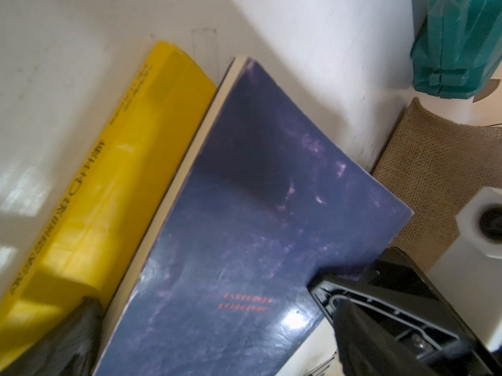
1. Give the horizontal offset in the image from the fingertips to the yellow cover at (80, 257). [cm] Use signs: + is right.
-5.0
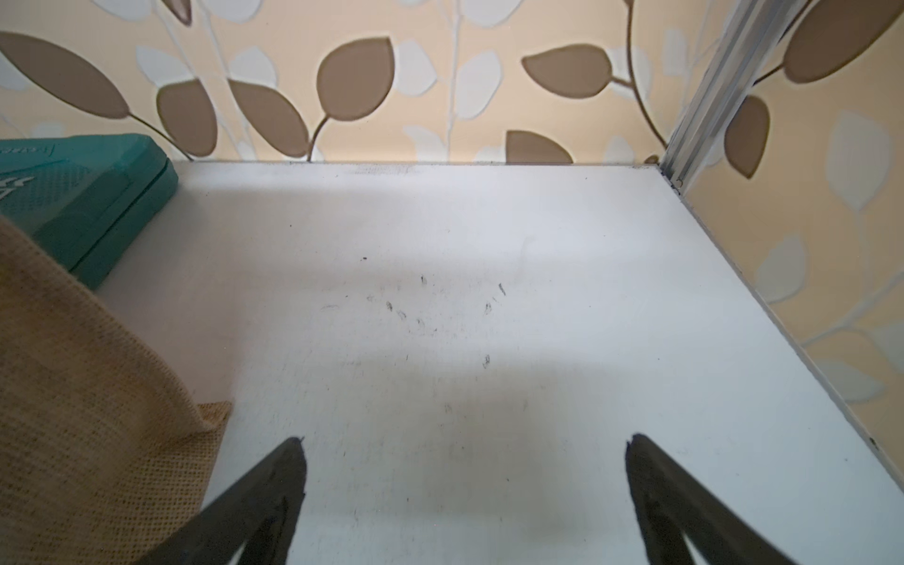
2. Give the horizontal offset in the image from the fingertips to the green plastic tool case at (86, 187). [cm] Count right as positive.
-32.2
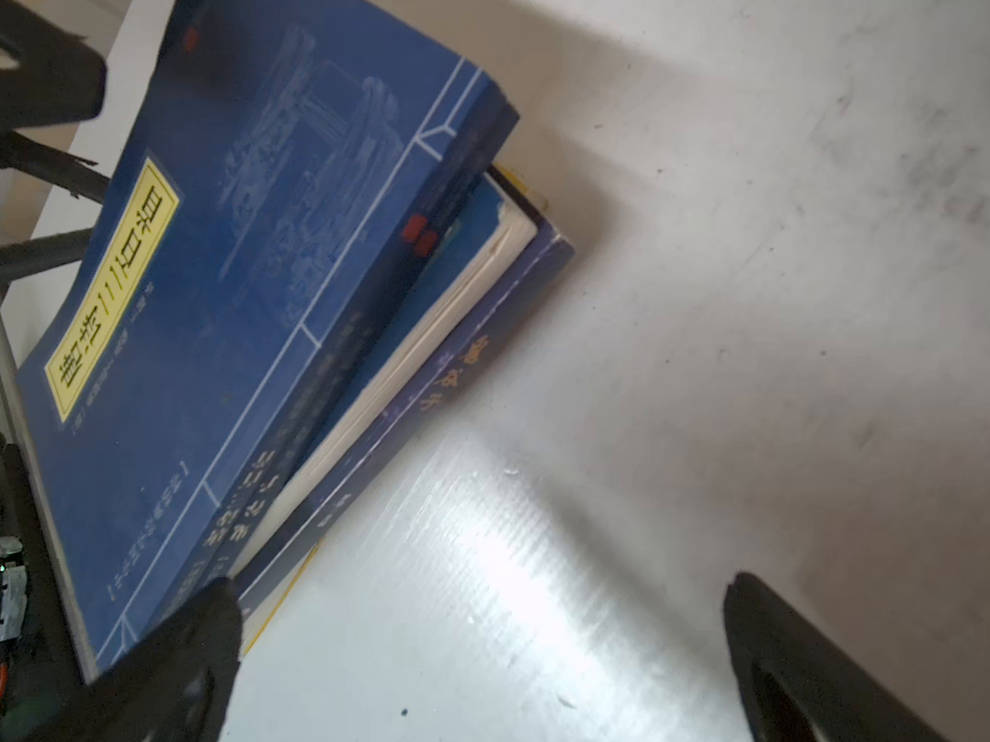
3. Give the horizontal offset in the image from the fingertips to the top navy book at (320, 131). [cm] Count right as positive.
-4.3
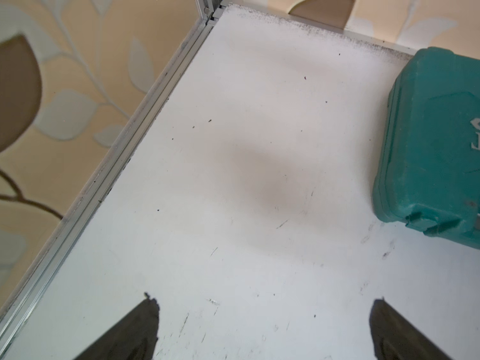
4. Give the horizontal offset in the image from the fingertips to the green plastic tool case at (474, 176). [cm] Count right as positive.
18.9
